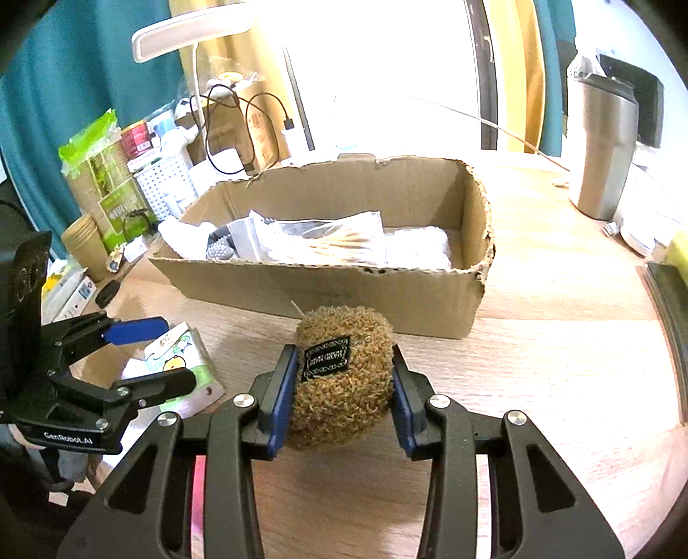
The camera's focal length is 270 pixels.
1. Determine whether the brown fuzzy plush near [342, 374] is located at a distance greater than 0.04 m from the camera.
yep
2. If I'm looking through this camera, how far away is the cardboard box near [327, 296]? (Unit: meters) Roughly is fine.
Roughly 0.15 m from the viewpoint.
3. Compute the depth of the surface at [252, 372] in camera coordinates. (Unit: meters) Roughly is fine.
0.17 m.
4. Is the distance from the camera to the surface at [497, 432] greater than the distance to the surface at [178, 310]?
nope
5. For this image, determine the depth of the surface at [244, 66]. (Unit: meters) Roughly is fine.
0.39 m or so.
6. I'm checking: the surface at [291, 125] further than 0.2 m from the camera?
yep
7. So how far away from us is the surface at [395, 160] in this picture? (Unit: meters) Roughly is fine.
Around 0.20 m.
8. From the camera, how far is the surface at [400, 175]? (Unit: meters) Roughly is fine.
Its depth is about 0.20 m.
